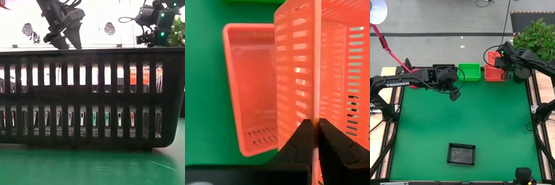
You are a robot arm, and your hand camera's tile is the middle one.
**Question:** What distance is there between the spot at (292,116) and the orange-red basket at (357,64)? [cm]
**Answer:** Approx. 9.6 cm

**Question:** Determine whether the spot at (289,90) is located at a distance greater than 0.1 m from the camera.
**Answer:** Yep

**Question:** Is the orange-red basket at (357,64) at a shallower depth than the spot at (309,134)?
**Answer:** Nope

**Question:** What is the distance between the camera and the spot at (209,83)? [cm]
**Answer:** Approx. 25.7 cm

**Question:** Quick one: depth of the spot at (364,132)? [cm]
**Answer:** Approx. 17.5 cm

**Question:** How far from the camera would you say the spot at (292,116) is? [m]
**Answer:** Approx. 0.126 m

